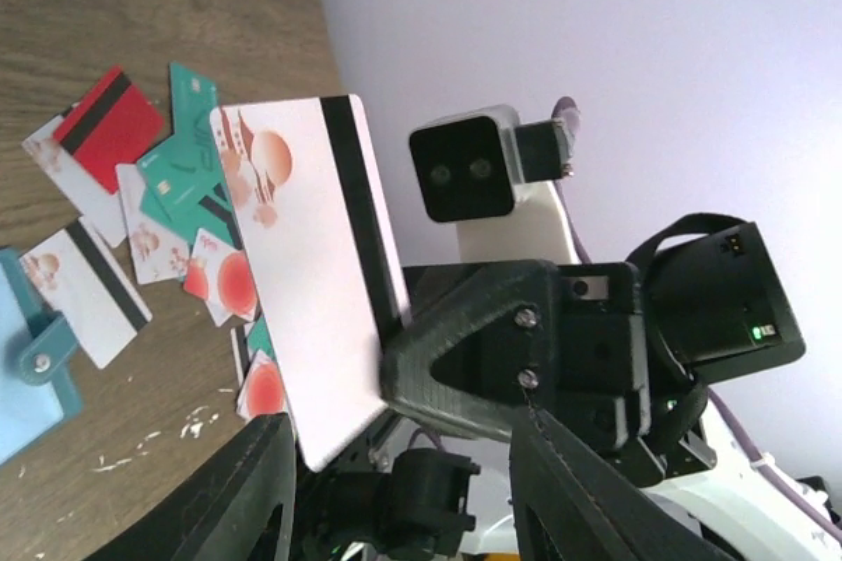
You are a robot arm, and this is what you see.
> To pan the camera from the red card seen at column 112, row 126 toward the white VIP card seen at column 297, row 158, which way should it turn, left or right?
Right
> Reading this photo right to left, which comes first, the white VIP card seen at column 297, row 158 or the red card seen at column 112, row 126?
The white VIP card
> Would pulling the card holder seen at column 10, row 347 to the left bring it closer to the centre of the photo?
No
